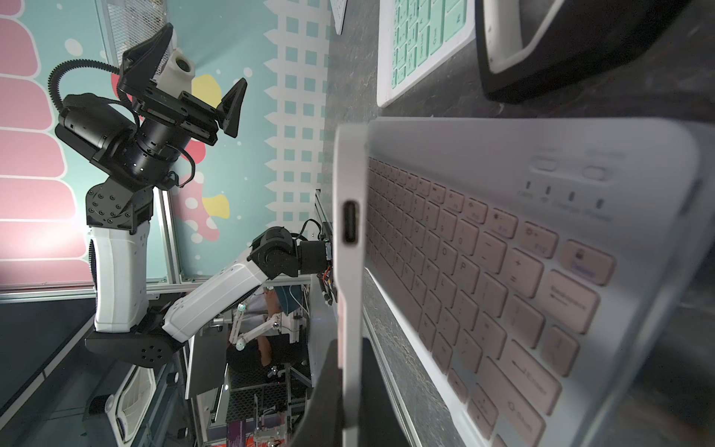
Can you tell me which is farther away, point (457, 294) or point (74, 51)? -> point (74, 51)
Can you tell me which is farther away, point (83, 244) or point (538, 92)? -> point (83, 244)
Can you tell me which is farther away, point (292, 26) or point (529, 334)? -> point (292, 26)
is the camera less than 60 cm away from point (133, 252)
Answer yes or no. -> yes
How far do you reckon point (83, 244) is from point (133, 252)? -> 45.9 cm
